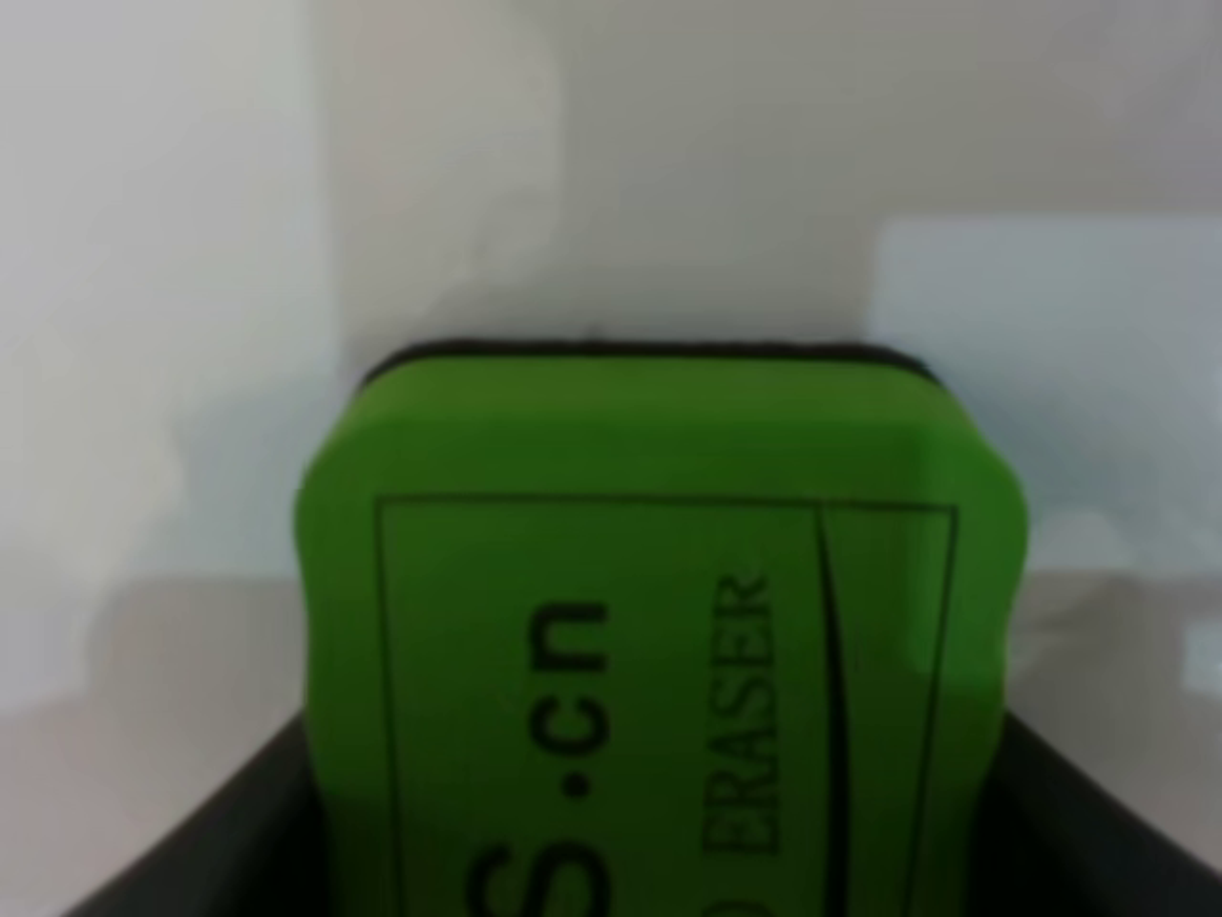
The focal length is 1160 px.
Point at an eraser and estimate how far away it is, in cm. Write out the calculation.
Pixel: (659, 648)
Opposite edges: (310, 630), (1005, 630)
Size in pixels = 1005 - 310 = 695 px
True size: about 5.5 cm
Distance from the camera = focal length * true size / size in pixels = 1160 * 5.5 / 695 = 9.2 cm
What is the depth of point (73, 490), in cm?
12.1
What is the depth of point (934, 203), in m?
0.11
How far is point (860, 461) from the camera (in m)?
0.09
